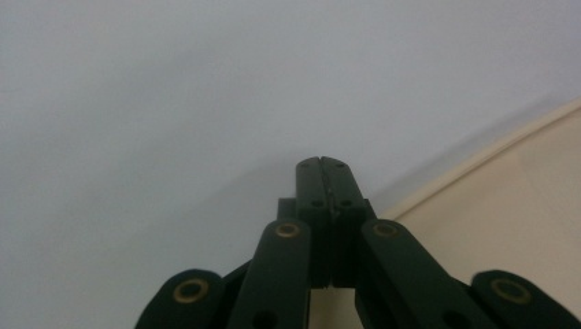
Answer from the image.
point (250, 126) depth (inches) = 4.8
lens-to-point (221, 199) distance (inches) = 4.4
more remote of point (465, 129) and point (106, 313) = point (465, 129)
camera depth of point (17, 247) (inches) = 3.9
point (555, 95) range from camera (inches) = 5.5
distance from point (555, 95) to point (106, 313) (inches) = 8.2
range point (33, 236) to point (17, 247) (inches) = 0.2
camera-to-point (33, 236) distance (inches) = 4.0
